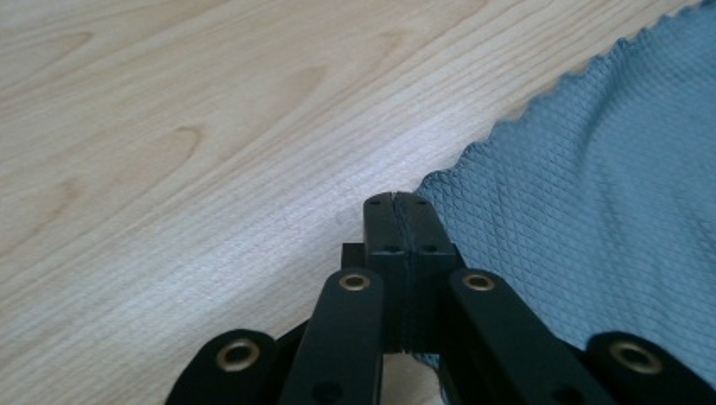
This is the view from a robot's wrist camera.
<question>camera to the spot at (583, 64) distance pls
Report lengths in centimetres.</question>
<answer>Its depth is about 14.5cm.</answer>
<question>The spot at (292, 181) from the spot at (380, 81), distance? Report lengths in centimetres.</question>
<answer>That's roughly 5.2cm.</answer>
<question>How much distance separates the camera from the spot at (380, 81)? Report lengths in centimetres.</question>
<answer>Approximately 13.8cm.</answer>
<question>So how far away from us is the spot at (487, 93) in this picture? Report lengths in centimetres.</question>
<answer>Maybe 13.8cm.</answer>
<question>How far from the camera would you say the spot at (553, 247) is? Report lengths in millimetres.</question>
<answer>Maybe 97mm.</answer>
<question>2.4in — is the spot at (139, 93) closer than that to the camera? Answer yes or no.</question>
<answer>no</answer>
